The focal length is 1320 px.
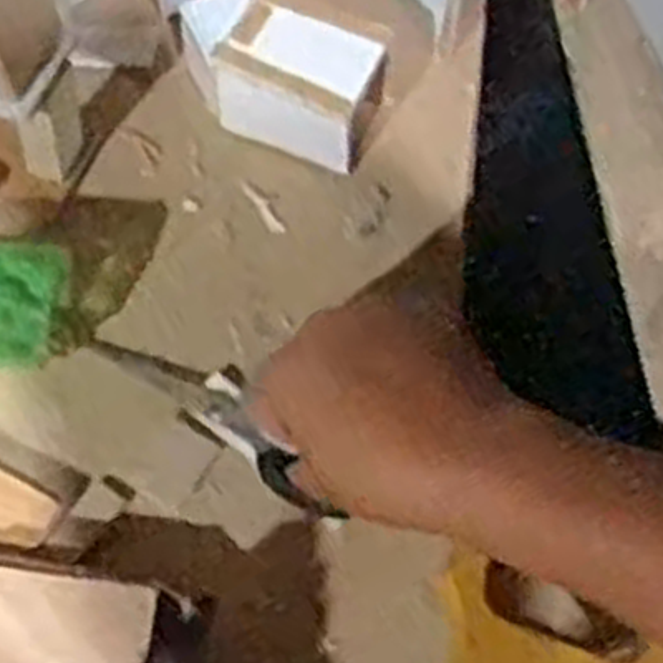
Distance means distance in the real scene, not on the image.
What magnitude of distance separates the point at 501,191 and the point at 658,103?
0.323ft

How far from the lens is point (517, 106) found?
2.250 ft

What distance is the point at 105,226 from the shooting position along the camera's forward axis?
0.64 m

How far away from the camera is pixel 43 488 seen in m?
0.57

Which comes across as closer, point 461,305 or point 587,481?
point 587,481

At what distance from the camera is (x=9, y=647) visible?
523 mm

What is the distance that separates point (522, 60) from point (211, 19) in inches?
6.72

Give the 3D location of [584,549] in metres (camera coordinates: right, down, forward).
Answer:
(0.086, 0.074, 0.446)

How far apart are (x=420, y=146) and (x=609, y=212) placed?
100 mm

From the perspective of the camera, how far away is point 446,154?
673mm

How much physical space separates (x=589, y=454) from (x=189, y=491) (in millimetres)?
193

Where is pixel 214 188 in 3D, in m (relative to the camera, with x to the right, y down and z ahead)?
(-0.058, -0.071, 0.656)

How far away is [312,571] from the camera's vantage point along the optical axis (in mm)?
563

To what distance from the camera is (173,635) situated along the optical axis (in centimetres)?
53.3

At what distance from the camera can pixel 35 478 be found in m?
0.58

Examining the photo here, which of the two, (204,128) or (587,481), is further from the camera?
(204,128)

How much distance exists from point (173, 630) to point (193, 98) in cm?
28.3

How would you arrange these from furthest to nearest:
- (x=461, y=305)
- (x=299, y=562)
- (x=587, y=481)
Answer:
(x=461, y=305)
(x=299, y=562)
(x=587, y=481)

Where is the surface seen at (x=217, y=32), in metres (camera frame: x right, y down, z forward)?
(-0.054, -0.141, 0.632)

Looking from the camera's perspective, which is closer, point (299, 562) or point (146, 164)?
point (299, 562)

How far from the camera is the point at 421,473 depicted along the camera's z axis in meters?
0.47

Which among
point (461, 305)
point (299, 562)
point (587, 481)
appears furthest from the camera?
point (461, 305)

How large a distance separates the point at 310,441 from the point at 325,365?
3.0 cm
